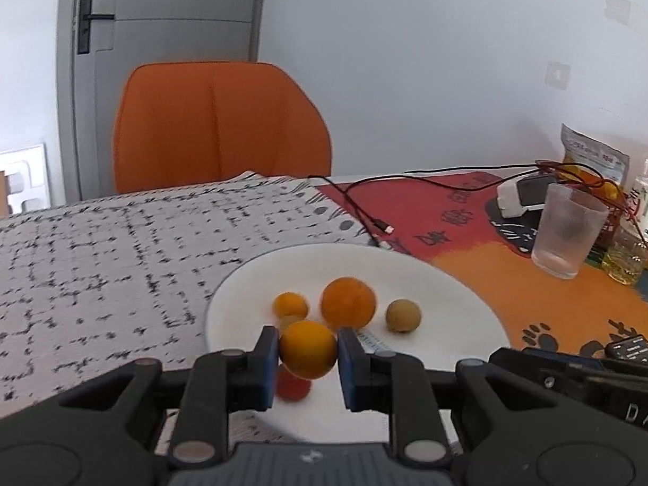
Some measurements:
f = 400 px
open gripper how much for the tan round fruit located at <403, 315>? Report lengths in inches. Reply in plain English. From the image, the width of the tan round fruit located at <403, 315> is estimated at 1.1 inches.
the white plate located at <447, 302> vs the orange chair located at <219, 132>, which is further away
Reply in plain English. In terms of distance to the camera, between the white plate located at <447, 302> and the orange chair located at <219, 132> the larger belongs to the orange chair.
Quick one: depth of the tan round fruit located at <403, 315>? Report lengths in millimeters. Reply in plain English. In this image, the depth of the tan round fruit located at <403, 315> is roughly 284 millimeters.
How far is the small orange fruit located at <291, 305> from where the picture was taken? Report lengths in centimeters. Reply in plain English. From the lens, the small orange fruit located at <291, 305> is about 28.3 centimeters away.
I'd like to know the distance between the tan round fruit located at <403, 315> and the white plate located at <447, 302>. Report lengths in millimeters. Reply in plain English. The real-world distance between the tan round fruit located at <403, 315> and the white plate located at <447, 302> is approximately 43 millimeters.
